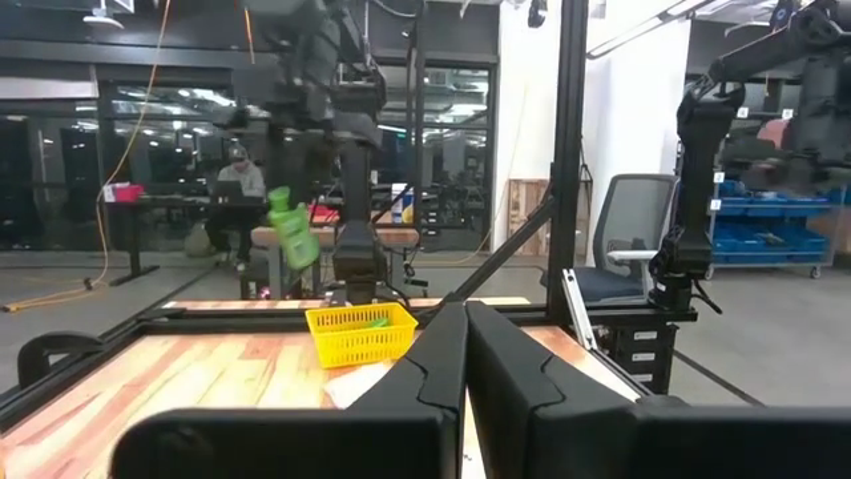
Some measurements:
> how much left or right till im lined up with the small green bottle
left by 16.1 centimetres
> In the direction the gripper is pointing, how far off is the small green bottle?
34.8 centimetres
